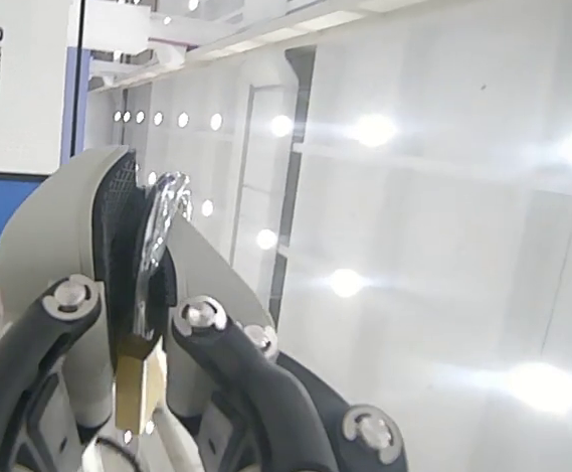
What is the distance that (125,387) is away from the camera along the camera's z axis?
115 millimetres

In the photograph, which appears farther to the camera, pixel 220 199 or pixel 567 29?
pixel 220 199

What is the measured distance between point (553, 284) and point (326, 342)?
2033mm

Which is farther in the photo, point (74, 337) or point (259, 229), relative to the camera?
point (259, 229)

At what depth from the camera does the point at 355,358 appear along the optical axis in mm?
4631

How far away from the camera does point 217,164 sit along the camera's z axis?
6044 millimetres

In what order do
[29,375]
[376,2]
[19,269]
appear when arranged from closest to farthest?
1. [29,375]
2. [19,269]
3. [376,2]

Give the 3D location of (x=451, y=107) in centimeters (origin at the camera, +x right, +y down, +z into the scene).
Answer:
(119.7, -95.4, 390.2)

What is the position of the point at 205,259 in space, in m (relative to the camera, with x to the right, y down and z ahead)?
(-0.018, 0.005, 0.113)

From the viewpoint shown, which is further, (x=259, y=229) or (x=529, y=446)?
(x=259, y=229)

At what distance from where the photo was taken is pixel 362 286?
455.4 cm

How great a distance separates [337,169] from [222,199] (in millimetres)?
1751

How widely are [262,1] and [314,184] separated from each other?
2041 millimetres

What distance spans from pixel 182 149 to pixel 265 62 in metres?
1.91

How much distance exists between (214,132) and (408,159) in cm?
269.2

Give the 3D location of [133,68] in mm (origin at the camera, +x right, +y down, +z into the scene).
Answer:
(-2002, -2268, 6143)

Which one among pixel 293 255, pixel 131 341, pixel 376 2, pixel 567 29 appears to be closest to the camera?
pixel 131 341

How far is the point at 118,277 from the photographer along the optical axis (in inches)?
4.46

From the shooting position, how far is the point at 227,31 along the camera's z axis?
18.252 feet

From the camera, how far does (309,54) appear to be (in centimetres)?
488.5

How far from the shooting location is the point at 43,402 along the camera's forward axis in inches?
3.01

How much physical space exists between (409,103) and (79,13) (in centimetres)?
267.9

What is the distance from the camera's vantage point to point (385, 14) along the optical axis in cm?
427.9
